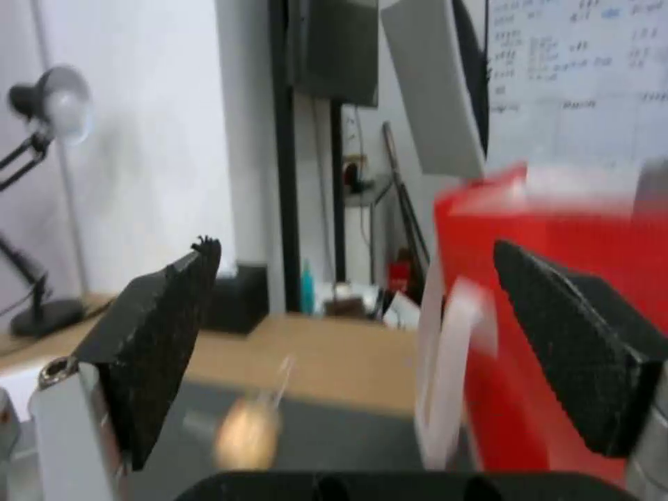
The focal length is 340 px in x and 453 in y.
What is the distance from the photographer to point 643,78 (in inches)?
86.20

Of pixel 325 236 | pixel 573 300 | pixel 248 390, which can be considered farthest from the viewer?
pixel 325 236

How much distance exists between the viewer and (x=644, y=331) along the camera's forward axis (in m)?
0.077

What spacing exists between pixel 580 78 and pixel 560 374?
2.847m

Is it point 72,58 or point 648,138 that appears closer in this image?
point 72,58

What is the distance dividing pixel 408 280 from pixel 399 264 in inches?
5.37

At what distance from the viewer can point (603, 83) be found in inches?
88.44

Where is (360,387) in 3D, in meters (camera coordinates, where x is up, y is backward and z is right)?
(-0.187, -0.612, 0.045)

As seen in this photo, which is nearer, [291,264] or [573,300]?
[573,300]

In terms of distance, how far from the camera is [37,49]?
0.851 meters

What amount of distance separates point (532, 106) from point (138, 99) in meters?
2.484

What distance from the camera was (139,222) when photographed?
873mm

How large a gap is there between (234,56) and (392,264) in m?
2.119

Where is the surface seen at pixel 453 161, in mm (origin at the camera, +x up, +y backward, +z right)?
(333, -1700, 594)

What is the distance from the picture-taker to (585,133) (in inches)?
91.45

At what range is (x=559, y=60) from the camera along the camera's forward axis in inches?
89.85

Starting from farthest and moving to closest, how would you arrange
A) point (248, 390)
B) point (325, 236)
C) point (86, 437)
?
point (325, 236) > point (248, 390) > point (86, 437)

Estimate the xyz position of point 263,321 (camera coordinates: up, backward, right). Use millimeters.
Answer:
(-131, -837, -177)

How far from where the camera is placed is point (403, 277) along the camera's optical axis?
9.040 feet

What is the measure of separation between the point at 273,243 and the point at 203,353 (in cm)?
37.9

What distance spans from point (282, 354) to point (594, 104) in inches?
102.38

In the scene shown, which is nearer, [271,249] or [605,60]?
[271,249]

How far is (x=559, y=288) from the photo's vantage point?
0.307ft
